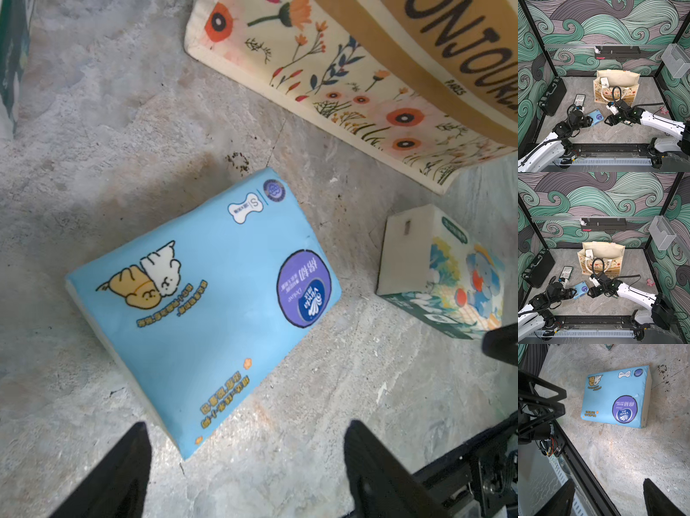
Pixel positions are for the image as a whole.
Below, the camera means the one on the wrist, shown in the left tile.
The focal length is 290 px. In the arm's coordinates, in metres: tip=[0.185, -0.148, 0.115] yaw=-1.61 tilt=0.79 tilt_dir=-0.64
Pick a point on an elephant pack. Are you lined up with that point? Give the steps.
Elephant pack: at (439, 273)
Going straight down, the gripper lands at: (191, 390)
Gap right in the picture ≈ 0.234 m
Gap up in the picture ≈ 0.067 m
Picture right, in the arm's axes = (cos(yaw), sin(yaw)) = (cos(-1.61), sin(-1.61)) = (-0.039, -0.999)
Picture up, in the arm's axes = (-sin(yaw), cos(yaw)) = (0.999, -0.039)
Move = gap right · picture right + gap up · picture up = 0.234 · (-0.039, -0.999) + 0.067 · (0.999, -0.039) = (0.058, -0.236) m
Goal = tip + move = (0.185, -0.148) + (0.058, -0.236) = (0.243, -0.384) m
Length of the move = √(0.058² + (-0.236)²) = 0.243 m
Lined up (within 0.02 m)? 0.243 ≥ 0.02, so no
